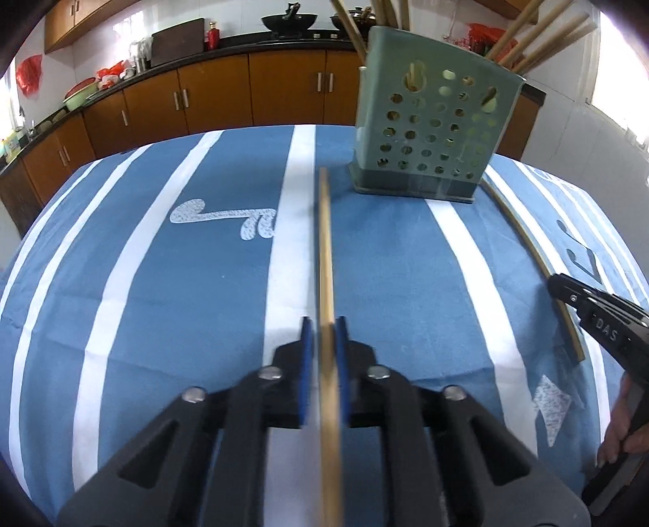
Prompt: which of the chopstick at <329, 405> and the utensil holder at <434, 126> does the camera see from farther away
Answer in a sentence.
Response: Of the two, the chopstick at <329, 405> and the utensil holder at <434, 126>, the farther is the utensil holder.

Prompt: Give the depth of the spot at <134, 384> relative to the camera. Answer in a sentence.
Response: From the look of it, the spot at <134, 384> is 10 centimetres from the camera.

Prompt: I'd like the distance from the camera to the table at <162, 284>. Answer in a sentence.
Response: The estimated depth of the table at <162, 284> from the camera is 14 centimetres.

Prompt: which is nearer, the spot at <396, 328> or the spot at <287, 255>
Answer in a sentence.
Response: Of the spot at <287, 255> and the spot at <396, 328>, the one nearer the lens is the spot at <396, 328>.

